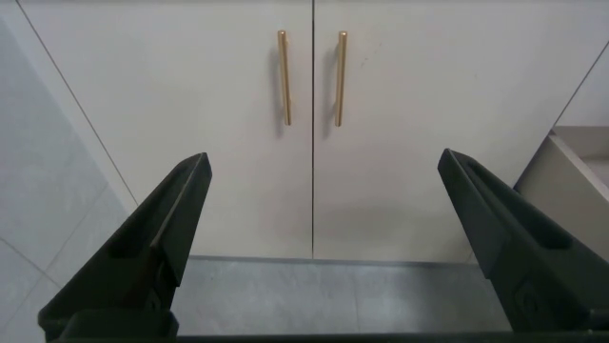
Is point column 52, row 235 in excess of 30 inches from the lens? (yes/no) no
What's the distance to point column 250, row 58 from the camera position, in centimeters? about 42.0 centimeters
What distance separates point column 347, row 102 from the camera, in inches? about 18.3 inches
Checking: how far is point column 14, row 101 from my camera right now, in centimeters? about 42.3 centimeters
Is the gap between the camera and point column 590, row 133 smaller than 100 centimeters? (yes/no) yes
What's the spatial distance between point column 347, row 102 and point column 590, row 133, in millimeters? about 412 millimeters
